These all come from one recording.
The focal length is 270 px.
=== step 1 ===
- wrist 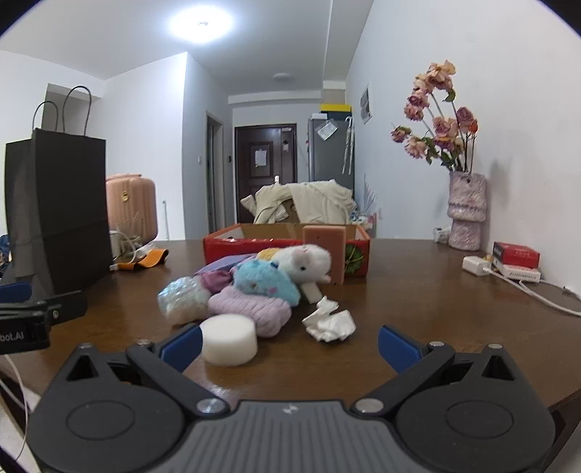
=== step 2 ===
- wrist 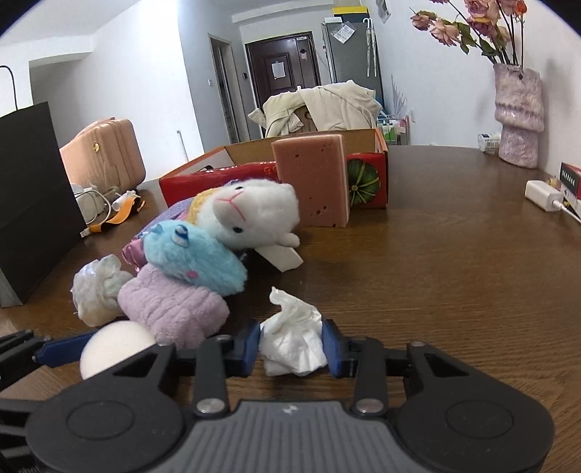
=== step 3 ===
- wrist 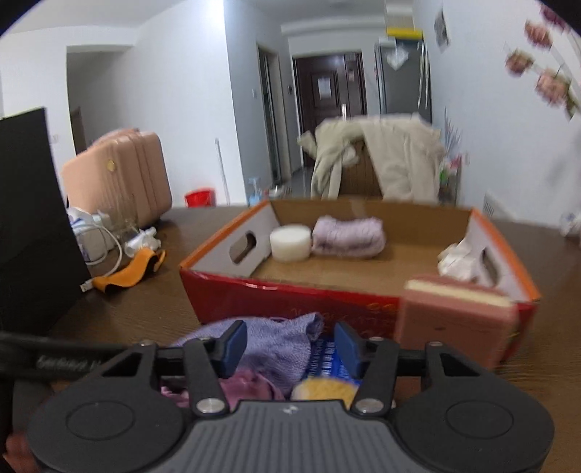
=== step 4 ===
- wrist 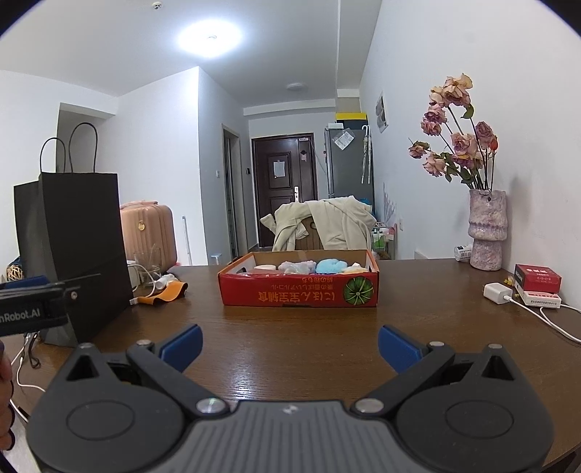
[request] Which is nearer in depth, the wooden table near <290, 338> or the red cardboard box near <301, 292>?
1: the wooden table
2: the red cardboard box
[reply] 1
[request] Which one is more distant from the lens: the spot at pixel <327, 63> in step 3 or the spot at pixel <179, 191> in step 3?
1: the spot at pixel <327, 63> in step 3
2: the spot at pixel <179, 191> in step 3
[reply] 1
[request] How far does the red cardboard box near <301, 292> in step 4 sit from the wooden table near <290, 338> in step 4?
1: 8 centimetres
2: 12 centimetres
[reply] 2
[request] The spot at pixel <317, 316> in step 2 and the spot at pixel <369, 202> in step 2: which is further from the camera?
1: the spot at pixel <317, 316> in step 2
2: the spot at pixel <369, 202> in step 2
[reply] 2
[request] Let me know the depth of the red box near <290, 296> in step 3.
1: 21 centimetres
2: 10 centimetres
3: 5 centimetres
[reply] 1
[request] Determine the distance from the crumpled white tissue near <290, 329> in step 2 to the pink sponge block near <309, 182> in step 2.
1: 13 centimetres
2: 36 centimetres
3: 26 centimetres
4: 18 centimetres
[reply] 4
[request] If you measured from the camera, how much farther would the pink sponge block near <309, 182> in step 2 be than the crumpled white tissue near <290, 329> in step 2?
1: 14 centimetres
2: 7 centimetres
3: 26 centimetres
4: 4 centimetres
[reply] 1
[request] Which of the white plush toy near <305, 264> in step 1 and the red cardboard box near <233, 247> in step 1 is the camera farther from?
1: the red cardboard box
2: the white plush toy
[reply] 1
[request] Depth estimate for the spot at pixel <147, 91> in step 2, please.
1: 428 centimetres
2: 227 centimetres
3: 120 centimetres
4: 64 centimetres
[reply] 2
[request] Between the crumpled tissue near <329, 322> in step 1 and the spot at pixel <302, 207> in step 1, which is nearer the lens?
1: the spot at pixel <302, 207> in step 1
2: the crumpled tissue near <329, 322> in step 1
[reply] 2
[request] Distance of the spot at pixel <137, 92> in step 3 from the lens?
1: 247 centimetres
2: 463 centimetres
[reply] 1
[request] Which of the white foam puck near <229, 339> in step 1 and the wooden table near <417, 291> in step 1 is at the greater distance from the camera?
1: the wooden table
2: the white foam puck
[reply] 1
